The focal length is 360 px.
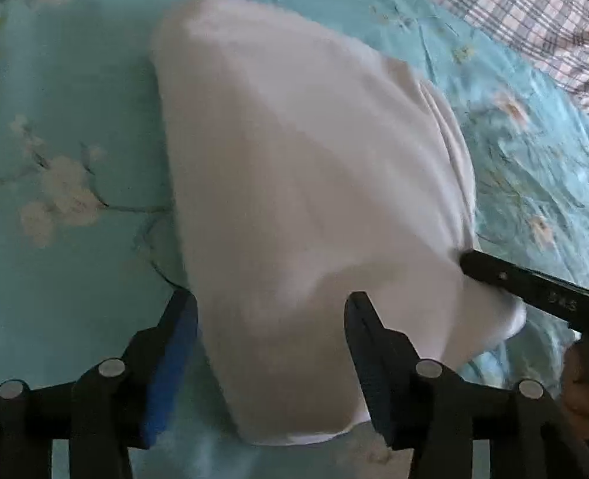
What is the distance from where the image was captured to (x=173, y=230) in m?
0.181

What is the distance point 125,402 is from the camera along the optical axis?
0.227ft

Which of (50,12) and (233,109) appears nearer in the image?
(233,109)

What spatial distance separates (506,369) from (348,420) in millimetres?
190

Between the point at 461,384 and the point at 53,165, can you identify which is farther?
the point at 53,165

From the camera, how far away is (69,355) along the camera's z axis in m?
0.130

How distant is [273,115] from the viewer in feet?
0.556

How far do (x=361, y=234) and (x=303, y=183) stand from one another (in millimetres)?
40

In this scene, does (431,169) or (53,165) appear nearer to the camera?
(53,165)

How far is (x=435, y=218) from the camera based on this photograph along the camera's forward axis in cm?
23.0

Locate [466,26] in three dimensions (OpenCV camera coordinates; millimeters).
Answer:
(294, -341, 474)

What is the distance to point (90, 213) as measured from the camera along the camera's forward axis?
0.164 m

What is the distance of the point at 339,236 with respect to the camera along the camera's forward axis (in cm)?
17.1

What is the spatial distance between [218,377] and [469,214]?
221mm

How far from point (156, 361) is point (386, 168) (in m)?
0.176

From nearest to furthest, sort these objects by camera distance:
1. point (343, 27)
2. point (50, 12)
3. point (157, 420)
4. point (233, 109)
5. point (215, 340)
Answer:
1. point (157, 420)
2. point (215, 340)
3. point (233, 109)
4. point (50, 12)
5. point (343, 27)

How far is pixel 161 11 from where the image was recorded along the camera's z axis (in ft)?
0.843

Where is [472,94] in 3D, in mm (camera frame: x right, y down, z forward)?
(262, -202, 449)

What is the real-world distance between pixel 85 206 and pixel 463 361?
0.796 feet

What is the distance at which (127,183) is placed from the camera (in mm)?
181

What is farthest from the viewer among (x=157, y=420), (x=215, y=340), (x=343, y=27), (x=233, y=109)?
(x=343, y=27)

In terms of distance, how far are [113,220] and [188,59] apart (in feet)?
0.309

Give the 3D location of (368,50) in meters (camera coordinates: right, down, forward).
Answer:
(0.063, -0.153, 0.263)
